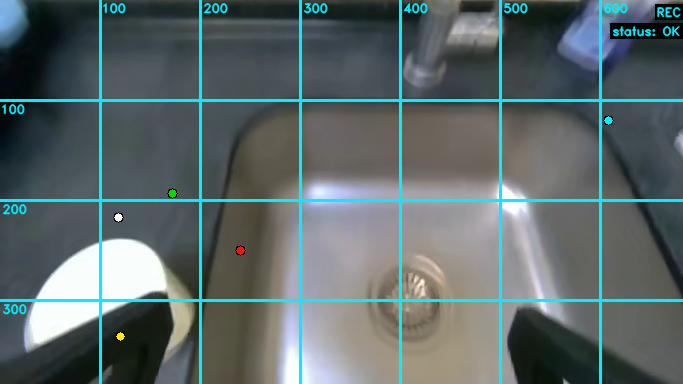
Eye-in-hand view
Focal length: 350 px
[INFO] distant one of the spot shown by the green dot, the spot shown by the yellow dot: the spot shown by the green dot
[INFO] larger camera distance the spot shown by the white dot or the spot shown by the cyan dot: the spot shown by the cyan dot
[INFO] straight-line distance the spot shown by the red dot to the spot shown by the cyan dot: 44.5 cm
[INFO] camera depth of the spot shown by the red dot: 37.8 cm
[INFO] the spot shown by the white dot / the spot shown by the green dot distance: 5.3 cm
